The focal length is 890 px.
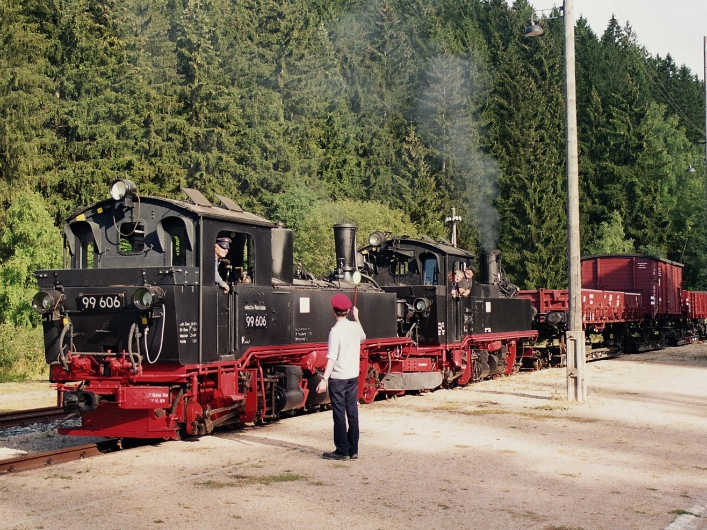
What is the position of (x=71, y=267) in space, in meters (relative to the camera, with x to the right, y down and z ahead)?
(-3.57, 0.03, 11.26)

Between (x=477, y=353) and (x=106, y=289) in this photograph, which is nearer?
(x=106, y=289)

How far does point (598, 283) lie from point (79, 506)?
31.2 meters

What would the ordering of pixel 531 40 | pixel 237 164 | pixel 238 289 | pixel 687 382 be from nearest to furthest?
pixel 238 289
pixel 687 382
pixel 237 164
pixel 531 40

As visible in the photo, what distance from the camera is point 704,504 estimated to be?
7783 mm

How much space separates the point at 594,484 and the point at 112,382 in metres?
5.46

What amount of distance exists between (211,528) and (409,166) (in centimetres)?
5738

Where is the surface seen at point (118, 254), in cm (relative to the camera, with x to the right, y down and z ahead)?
(-290, -13, 1097)

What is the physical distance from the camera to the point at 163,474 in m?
8.93

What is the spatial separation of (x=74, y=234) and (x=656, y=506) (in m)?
7.54

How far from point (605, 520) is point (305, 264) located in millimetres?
35158

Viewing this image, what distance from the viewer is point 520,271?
6139 centimetres

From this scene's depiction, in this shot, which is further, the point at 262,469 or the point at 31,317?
the point at 31,317

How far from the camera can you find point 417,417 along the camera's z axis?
44.4 feet

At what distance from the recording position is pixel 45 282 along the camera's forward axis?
10722 mm

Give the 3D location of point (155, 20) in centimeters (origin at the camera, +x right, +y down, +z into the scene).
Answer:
(-1093, -1350, 4900)

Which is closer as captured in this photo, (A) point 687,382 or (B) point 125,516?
(B) point 125,516

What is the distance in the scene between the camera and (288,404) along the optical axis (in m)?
12.4

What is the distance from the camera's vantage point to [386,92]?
6824 cm

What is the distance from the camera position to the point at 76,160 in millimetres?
41975

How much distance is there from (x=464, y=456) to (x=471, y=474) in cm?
106

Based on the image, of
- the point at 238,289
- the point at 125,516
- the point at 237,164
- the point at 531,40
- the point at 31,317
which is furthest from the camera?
the point at 531,40

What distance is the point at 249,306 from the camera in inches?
454
